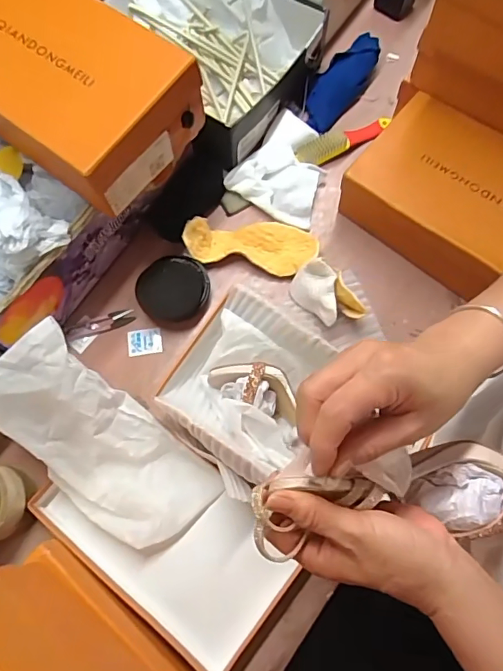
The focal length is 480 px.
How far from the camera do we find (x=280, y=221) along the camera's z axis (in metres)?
0.69

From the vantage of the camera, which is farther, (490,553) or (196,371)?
(196,371)

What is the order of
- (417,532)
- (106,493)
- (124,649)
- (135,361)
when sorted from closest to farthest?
(417,532) < (124,649) < (106,493) < (135,361)

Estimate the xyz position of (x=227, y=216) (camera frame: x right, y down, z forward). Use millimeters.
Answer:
(-35, -175, 704)

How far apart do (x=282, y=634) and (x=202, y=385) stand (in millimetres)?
299

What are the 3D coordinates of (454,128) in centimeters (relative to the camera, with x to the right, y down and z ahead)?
(26.8, -27.2, 62.9)

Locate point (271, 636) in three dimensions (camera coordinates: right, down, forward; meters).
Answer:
(0.023, 0.343, 0.543)

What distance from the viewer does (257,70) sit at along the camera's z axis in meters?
0.76

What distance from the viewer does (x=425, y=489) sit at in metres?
0.35

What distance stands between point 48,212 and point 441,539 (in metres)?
0.53

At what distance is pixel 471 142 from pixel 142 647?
703mm

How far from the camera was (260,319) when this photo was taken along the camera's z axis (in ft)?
1.89

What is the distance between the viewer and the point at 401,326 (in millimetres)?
647

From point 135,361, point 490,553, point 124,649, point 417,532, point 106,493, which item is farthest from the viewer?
point 135,361

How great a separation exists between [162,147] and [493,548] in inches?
19.57

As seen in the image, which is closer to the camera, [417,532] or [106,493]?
[417,532]

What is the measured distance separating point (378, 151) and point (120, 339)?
0.43 meters

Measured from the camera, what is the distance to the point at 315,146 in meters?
0.71

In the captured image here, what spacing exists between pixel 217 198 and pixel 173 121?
200 mm

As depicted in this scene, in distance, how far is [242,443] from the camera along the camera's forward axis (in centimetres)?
54.0

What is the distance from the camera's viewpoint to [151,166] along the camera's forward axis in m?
0.54

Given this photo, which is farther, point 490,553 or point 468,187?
point 468,187

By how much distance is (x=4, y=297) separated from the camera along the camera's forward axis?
1.774 feet
